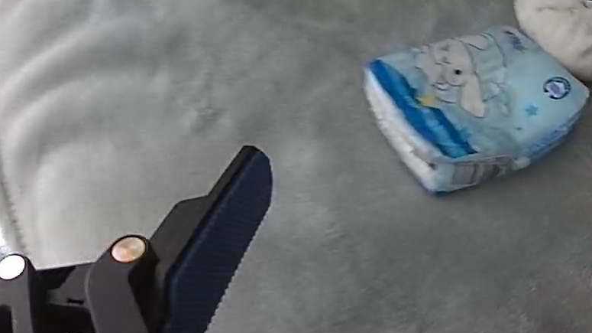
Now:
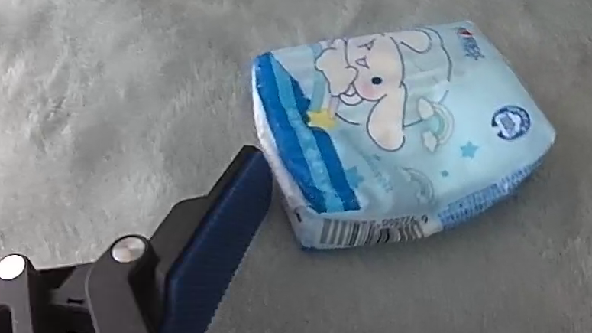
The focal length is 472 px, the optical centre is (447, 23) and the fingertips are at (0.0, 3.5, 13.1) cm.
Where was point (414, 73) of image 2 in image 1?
[481, 65]
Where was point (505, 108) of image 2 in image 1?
[550, 79]
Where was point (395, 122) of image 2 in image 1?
[477, 99]
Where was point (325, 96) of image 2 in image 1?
[426, 85]
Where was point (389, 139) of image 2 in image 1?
[476, 110]
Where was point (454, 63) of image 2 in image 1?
[507, 55]
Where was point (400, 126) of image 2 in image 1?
[481, 101]
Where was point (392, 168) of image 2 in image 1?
[485, 127]
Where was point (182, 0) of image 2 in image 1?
[297, 20]
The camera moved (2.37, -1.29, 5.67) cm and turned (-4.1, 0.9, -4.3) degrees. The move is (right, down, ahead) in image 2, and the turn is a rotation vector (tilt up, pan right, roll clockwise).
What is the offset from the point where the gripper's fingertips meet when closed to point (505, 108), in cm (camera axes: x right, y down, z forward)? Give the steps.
Same point in image 1: (550, 79)
Lens distortion: small
Without the rotation = (550, 79) rotated by (4.1, -0.9, 4.3) degrees = (538, 52)
Disparity in y = 52 - 108 = -56 px
Pixels from centre = 52 - 23 = 29 px
Depth = (focal length · move down - pixels from centre · move ahead) / disparity = (472 · (-1.29) - 29 · 5.67) / (-56) = (-608.88 - 164.43) / (-56) = -773.31 / (-56) = 13.8 cm
Right of the camera = (x - centre x) · depth / focal length = (505 - 447) · 13.8 / 472 = 1.7 cm
Down from the camera = (y - centre y) · depth / focal length = (108 - 23) · 13.8 / 472 = 2.5 cm
Offset = (right, down, depth) - fingertips = (1.7, 2.5, 13.8) - (0.0, 3.5, 13.1) = (1.7, -1.0, 0.7) cm
Between the fingers? maybe
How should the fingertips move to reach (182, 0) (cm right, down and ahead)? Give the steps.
Same point in image 1: (297, 20)
Lens distortion: too large to triangulate
Estimated depth ≈ 14.4 cm
Right of the camera ≈ -9.2 cm
Down from the camera ≈ -0.8 cm
Offset = (right, down, depth) - fingertips = (-9.2, -0.8, 14.4) - (0.0, 3.5, 13.1) = (-9.2, -4.3, 1.3) cm
Between the fingers? no
